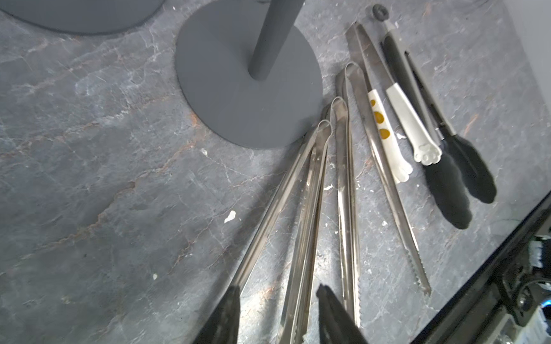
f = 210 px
| closest between pixel (x=525, y=64) and pixel (x=464, y=254) | pixel (x=464, y=254) |
| depth to pixel (x=124, y=290) | 146 mm |
| range to pixel (x=232, y=31) | 199 mm |
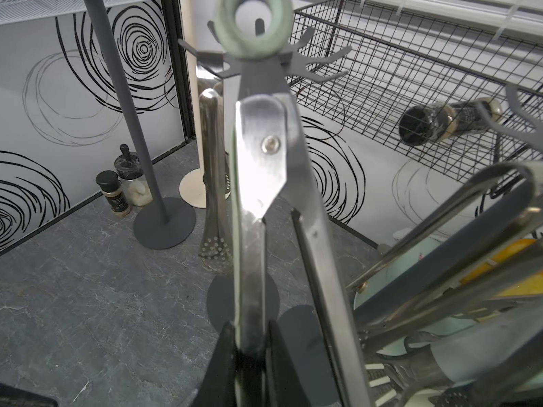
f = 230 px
| closest between pixel (x=326, y=134) and pixel (x=132, y=393) | pixel (x=132, y=393) |
| depth to pixel (x=171, y=75) | 630 mm |
| range to pixel (x=78, y=338) | 355 mm |
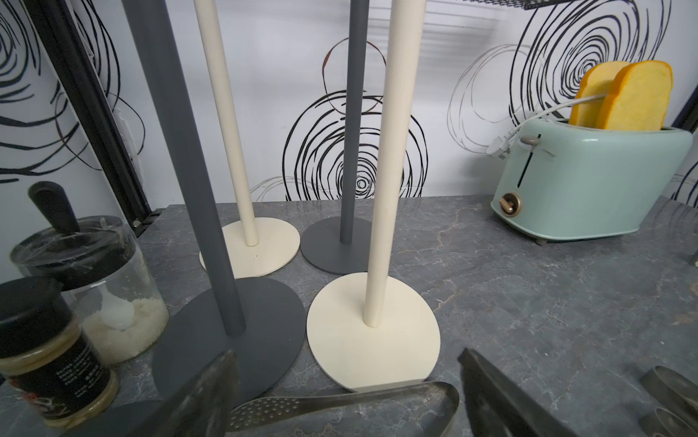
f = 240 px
| closest between pixel (x=94, y=398) and pixel (x=188, y=113) | pixel (x=188, y=113) |
| depth to pixel (x=217, y=263) | 200 mm |
| range to pixel (x=167, y=401) | 68 mm |
